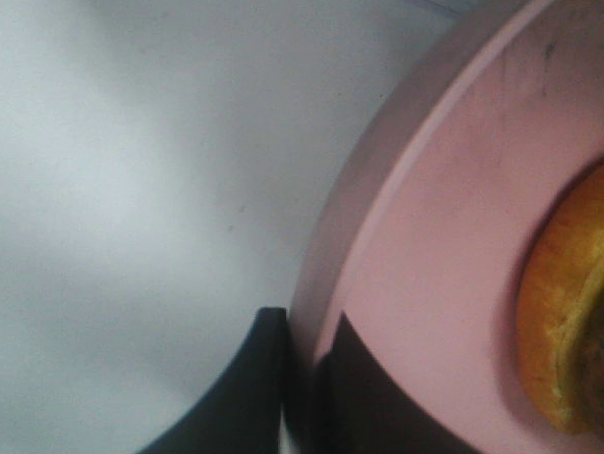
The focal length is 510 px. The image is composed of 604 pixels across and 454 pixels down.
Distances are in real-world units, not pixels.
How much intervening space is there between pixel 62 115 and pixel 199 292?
0.320ft

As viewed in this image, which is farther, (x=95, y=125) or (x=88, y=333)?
(x=88, y=333)

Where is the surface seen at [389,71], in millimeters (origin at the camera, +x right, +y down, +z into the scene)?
(44, -78, 254)

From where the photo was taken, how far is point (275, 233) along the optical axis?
251 millimetres

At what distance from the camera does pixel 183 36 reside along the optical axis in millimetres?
203

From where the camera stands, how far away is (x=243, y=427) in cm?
7.1

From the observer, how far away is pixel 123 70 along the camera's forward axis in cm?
19.7

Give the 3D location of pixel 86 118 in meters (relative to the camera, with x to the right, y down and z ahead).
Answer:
(-0.083, -0.042, 0.195)

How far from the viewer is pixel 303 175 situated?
248mm

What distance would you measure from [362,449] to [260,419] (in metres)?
0.016

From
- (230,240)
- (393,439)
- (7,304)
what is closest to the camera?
(393,439)

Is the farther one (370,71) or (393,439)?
(370,71)

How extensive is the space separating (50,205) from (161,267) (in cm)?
5.3

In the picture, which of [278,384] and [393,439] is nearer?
[393,439]

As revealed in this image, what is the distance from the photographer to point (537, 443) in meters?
0.151

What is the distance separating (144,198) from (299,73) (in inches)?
3.51

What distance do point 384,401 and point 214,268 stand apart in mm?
171

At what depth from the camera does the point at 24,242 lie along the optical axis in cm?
19.9

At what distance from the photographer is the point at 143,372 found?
24.0 cm

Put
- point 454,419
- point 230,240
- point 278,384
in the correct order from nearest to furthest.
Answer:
point 278,384 → point 454,419 → point 230,240

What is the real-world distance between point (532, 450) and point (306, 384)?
9.3 centimetres

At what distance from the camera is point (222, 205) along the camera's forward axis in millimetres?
233

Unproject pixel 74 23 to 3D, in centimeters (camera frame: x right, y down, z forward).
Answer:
(-8.3, -7.4, 18.4)
